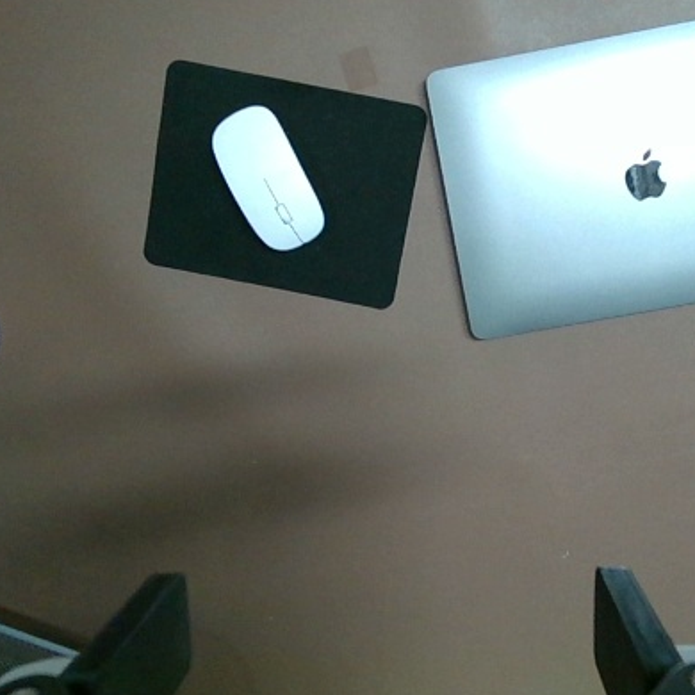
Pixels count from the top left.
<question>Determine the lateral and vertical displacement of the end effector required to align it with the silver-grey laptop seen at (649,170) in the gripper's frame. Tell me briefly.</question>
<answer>You'd move 6.7 in right and 5.8 in up.</answer>
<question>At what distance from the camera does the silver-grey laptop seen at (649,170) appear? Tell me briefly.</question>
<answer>The silver-grey laptop seen at (649,170) sits about 20.8 in away.</answer>
